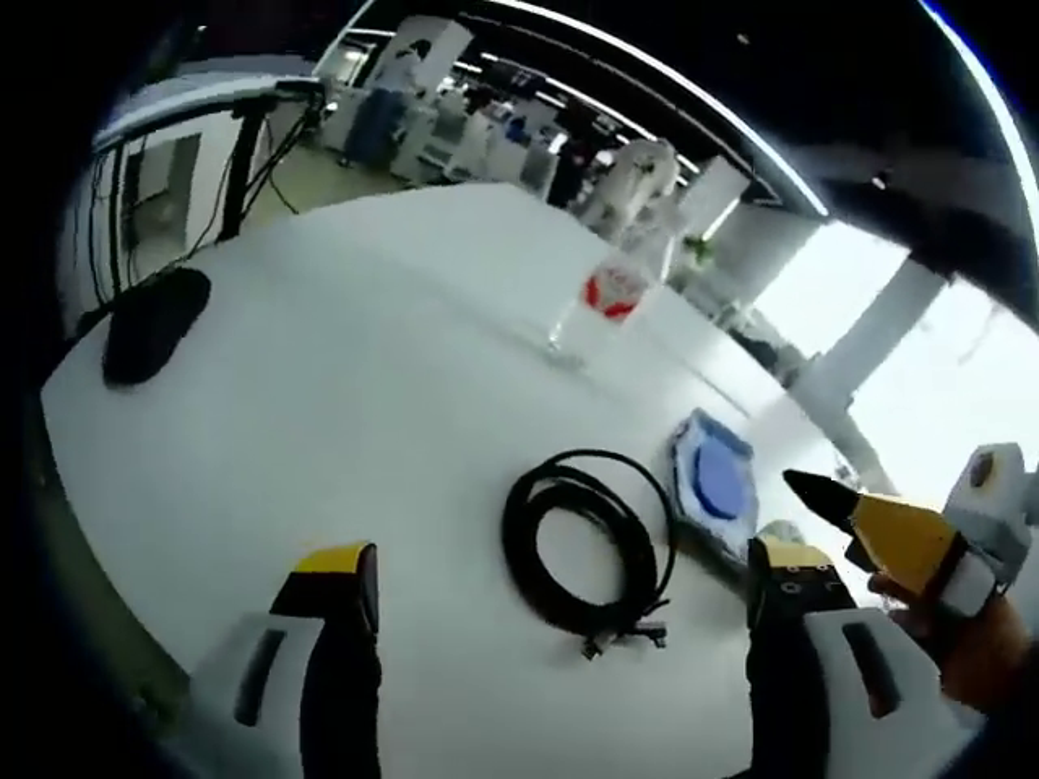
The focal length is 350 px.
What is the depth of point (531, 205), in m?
0.82
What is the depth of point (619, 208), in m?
2.33
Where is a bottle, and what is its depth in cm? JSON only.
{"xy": [637, 266], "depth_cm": 26.4}
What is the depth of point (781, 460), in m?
0.56
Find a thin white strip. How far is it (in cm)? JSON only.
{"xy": [788, 171], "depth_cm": 270.7}
